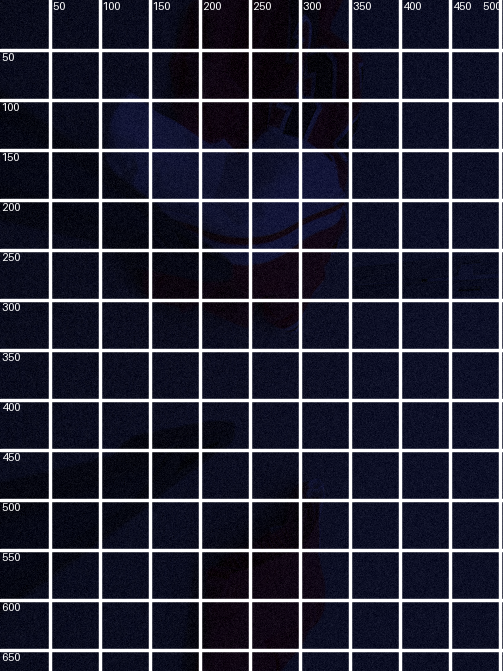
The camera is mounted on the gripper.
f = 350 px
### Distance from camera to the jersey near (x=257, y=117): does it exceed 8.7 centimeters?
yes

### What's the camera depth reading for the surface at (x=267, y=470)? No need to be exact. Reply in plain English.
In this image, the depth of the surface at (x=267, y=470) is roughly 31 centimeters.

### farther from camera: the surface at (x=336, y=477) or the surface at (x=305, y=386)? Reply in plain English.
Of the surface at (x=336, y=477) and the surface at (x=305, y=386), the one with the larger depth is the surface at (x=336, y=477).

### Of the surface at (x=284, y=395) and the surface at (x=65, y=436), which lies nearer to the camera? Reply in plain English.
Weighing the surface at (x=284, y=395) against the surface at (x=65, y=436) for camera distance, the nearer is the surface at (x=65, y=436).

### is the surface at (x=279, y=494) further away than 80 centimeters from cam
no

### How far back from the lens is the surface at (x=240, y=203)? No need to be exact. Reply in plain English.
From the look of it, the surface at (x=240, y=203) is 16 centimeters from the camera.

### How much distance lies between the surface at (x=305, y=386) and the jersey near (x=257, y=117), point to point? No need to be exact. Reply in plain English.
The straight-line distance between the surface at (x=305, y=386) and the jersey near (x=257, y=117) is 24 centimeters.

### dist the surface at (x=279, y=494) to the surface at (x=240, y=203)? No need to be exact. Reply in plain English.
The segment joining the surface at (x=279, y=494) and the surface at (x=240, y=203) has a length of 27 centimeters.

